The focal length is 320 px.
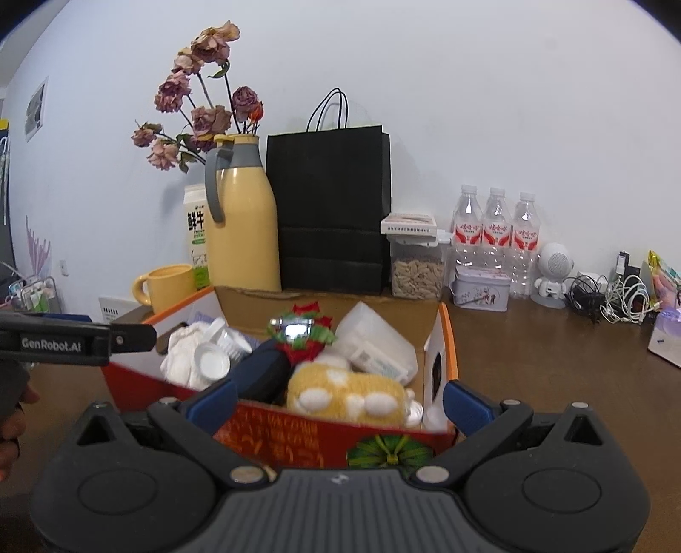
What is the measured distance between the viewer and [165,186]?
827 mm

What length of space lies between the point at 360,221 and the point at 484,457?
22.09 inches

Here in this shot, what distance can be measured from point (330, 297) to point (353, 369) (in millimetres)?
126

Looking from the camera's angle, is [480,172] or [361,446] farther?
[480,172]

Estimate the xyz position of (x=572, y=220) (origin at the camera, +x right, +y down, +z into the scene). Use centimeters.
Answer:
(52.0, -19.4, 55.2)

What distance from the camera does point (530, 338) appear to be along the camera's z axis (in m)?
0.441

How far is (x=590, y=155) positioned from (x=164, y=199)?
1171 mm

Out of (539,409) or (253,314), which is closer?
(539,409)

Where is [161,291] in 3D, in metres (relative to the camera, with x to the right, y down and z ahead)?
(-0.324, -0.028, 0.505)

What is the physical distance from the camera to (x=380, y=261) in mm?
598

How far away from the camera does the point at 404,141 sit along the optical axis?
0.611 metres

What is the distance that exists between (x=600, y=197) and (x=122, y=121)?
146.4 cm

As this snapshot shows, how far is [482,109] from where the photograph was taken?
533 mm

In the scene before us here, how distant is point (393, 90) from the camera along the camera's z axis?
572 millimetres

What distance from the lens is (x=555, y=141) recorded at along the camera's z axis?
50.2 cm

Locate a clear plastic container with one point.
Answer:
[374,336]

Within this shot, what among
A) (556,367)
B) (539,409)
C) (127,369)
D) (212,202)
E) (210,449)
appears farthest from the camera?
(212,202)

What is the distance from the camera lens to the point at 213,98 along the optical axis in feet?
2.240
